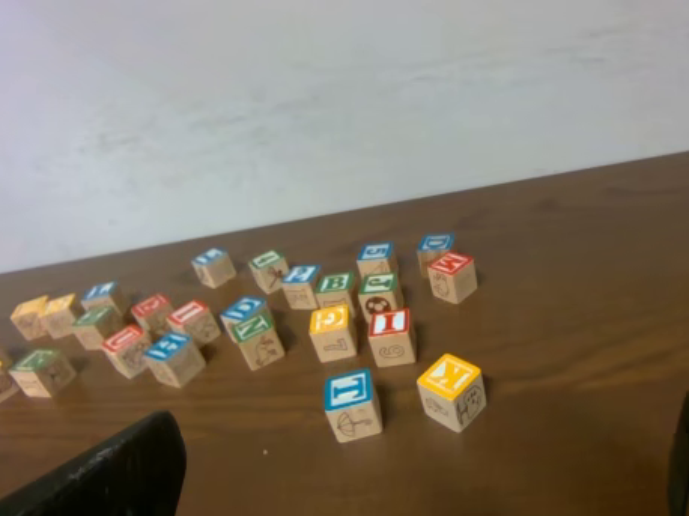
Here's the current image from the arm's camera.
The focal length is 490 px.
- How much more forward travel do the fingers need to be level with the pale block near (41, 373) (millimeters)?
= 258
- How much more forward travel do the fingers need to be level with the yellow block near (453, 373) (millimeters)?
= 176
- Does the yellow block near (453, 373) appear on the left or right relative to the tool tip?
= right
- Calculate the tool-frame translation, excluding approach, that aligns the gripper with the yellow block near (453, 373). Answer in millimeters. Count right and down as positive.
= (22, 114)
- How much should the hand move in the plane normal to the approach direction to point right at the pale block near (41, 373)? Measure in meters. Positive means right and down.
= (-0.317, 0.178)
